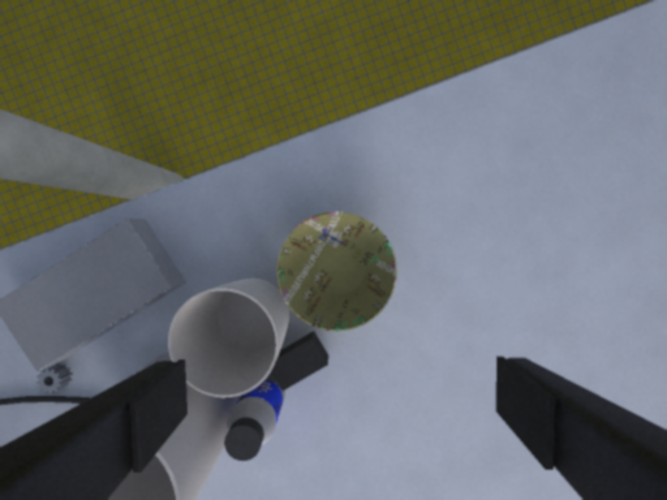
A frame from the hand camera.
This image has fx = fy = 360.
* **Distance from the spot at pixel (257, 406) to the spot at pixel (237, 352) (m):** 0.068
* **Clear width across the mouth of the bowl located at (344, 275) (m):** 0.105
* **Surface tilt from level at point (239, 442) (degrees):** 0
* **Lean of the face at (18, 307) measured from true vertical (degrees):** 90
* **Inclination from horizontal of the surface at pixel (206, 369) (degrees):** 88
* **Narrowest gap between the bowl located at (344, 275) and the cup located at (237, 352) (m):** 0.007
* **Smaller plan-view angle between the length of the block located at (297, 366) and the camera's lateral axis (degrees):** 31
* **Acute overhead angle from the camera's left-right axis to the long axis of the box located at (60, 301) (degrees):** 32
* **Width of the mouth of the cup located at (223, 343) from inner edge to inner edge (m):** 0.083
